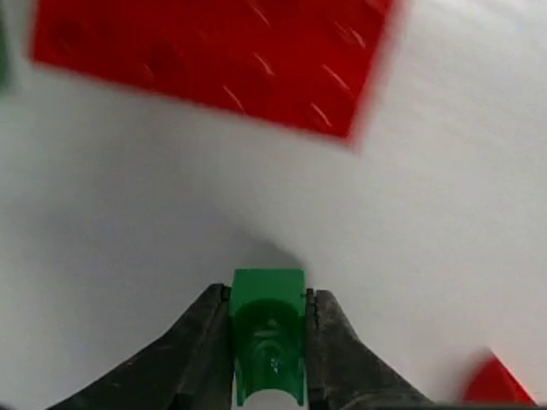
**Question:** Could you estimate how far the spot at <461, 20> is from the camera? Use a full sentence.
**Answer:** Seen from the camera, the spot at <461, 20> lies at a depth of 135 mm.

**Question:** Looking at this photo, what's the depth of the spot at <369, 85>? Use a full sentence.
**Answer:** The estimated depth of the spot at <369, 85> from the camera is 118 mm.

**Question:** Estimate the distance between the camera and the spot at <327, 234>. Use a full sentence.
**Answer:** In this image, the depth of the spot at <327, 234> is roughly 155 mm.

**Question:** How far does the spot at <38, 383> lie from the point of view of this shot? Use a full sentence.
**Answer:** From where the picture was taken, the spot at <38, 383> is about 169 mm away.

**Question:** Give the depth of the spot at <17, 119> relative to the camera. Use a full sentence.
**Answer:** In this image, the depth of the spot at <17, 119> is roughly 139 mm.

